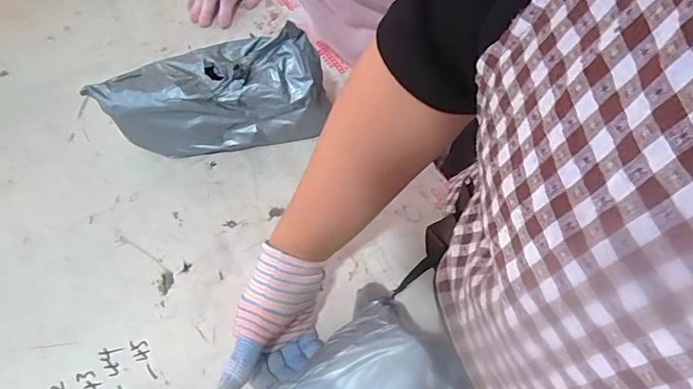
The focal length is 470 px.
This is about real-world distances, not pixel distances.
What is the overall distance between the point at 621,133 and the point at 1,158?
0.719m

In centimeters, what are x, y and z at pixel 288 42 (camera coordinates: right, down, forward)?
(-6.8, -17.7, 54.9)

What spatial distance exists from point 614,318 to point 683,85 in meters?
0.082

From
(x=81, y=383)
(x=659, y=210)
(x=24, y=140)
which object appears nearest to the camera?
(x=659, y=210)

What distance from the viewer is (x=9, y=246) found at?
0.549 metres

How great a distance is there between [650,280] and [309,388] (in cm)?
31.2

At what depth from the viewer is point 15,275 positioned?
1.739 feet

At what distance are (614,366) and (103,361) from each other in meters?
0.478

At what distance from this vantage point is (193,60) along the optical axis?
572 millimetres

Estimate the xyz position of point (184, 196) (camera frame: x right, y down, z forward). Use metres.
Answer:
(-0.204, 0.002, 0.585)

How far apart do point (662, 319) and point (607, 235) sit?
0.102 ft

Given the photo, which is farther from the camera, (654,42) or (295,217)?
(295,217)

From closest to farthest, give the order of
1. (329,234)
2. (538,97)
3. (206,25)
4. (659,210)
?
1. (659,210)
2. (538,97)
3. (329,234)
4. (206,25)

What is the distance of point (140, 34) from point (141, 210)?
332 millimetres

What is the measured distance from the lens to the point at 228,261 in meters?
0.538

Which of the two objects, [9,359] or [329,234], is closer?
[329,234]

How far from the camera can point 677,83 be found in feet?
0.477

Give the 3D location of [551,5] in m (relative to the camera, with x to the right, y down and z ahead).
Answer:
(0.089, -0.082, 0.207)

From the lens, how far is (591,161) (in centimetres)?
17.4

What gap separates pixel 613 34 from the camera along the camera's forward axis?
0.552ft

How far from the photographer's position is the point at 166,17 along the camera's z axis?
30.27 inches

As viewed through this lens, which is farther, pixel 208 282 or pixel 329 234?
pixel 208 282

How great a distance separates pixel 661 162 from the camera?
0.149 m
